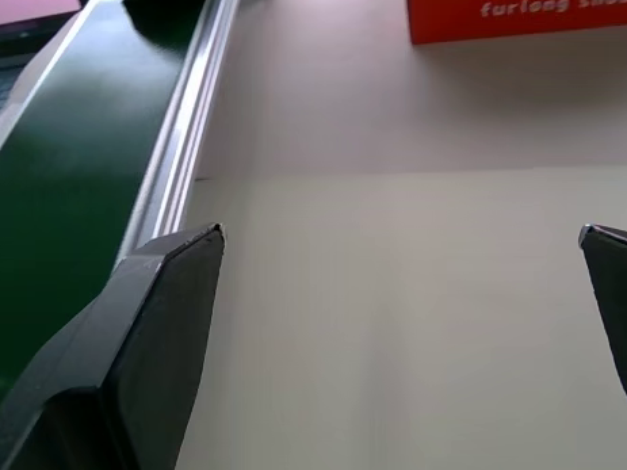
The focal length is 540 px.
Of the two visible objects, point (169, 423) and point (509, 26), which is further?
point (509, 26)

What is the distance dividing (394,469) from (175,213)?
0.429 ft

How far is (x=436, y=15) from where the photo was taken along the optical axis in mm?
352

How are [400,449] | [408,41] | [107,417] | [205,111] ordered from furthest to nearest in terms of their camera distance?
1. [408,41]
2. [205,111]
3. [400,449]
4. [107,417]

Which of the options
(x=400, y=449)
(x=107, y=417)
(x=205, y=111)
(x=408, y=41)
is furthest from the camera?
(x=408, y=41)

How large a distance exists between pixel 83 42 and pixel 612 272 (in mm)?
337

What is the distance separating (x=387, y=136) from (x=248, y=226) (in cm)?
9.8

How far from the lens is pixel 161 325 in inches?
2.92

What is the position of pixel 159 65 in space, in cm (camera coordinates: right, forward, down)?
(-8.3, 29.5, -9.2)

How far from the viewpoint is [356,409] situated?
20.8cm

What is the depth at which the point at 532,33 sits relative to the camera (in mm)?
350

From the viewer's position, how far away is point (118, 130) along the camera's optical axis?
26.0cm

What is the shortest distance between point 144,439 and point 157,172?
0.18m

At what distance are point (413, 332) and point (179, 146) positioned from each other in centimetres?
13.0

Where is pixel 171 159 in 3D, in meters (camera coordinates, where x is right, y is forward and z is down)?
(-0.061, 0.236, -0.033)

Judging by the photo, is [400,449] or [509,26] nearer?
[400,449]

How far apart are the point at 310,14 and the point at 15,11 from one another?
370 mm

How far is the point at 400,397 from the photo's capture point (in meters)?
0.21

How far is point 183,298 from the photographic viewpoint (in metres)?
0.08

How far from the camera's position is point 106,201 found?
22.7 cm

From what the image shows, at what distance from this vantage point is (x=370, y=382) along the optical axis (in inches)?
8.41

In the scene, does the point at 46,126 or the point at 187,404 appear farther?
the point at 46,126

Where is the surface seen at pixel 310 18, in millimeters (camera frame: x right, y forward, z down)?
(-2, 426, -174)
